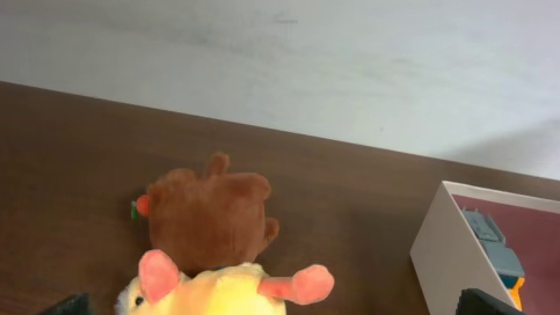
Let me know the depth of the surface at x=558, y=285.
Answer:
About 38.6 cm from the camera.
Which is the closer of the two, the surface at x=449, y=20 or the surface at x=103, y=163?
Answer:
The surface at x=103, y=163 is in front.
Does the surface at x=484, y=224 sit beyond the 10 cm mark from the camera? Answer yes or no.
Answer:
yes
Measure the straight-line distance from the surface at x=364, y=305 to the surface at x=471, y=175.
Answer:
Around 37.2 cm, point to point.
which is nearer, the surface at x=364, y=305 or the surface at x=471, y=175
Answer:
The surface at x=364, y=305, by the look of it.
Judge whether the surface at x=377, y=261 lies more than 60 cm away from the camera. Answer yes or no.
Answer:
no
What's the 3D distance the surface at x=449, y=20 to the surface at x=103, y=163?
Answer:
Straight line: 50.4 cm.
